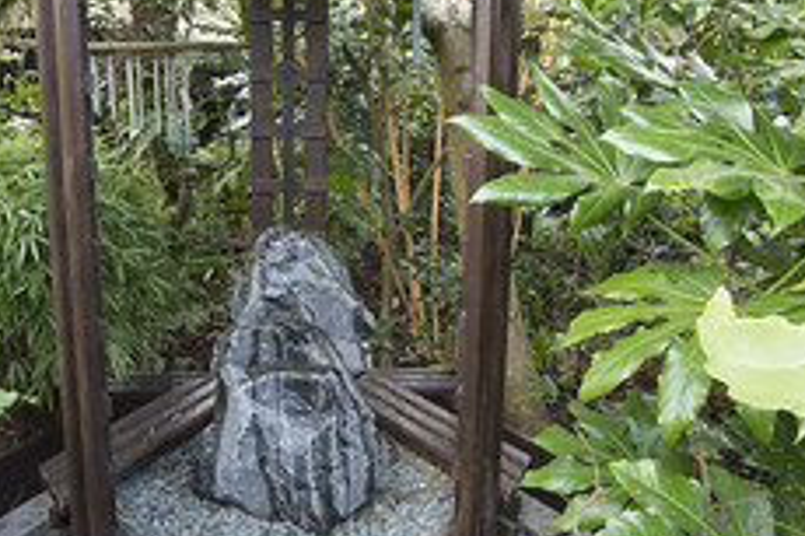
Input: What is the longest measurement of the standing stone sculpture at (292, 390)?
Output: 0.79 m.
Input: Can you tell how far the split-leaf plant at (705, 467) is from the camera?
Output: 1.41 m.
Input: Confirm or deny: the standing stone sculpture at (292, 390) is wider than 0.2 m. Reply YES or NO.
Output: YES.
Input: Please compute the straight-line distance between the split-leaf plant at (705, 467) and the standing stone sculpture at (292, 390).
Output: 1.50 m.
